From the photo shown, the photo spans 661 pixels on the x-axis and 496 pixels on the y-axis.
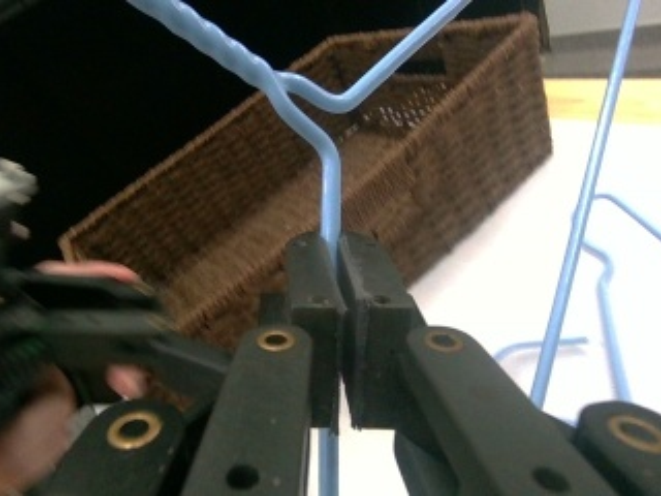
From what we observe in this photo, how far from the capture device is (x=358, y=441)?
0.289 metres

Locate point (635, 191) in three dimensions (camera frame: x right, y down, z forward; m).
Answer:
(0.218, -0.041, 0.343)

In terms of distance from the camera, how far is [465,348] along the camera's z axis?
7.1cm

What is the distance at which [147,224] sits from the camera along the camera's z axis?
47.2 centimetres

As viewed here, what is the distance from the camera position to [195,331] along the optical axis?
0.845ft

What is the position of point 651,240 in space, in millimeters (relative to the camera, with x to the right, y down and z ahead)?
(207, -5, 310)

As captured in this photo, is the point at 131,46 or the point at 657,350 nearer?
the point at 657,350

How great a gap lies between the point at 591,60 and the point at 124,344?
188.6 centimetres

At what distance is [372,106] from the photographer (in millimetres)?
553

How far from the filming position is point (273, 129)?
1.712 feet

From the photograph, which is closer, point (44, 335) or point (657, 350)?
point (44, 335)

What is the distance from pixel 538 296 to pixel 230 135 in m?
0.347

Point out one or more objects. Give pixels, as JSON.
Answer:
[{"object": "hanger", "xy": [327, 164]}]

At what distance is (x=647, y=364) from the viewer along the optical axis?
0.843 ft

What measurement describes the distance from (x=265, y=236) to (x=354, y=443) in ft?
0.872

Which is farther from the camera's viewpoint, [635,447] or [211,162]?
[211,162]

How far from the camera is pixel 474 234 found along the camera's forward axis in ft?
1.235
